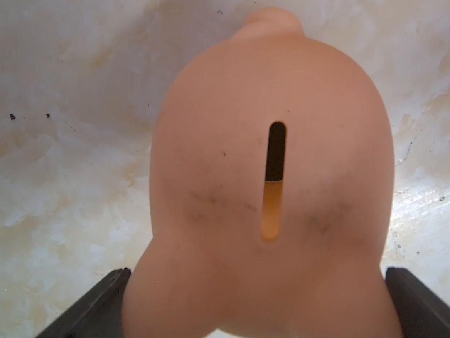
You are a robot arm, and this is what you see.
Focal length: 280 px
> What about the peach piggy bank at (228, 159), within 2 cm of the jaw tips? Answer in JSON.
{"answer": false}
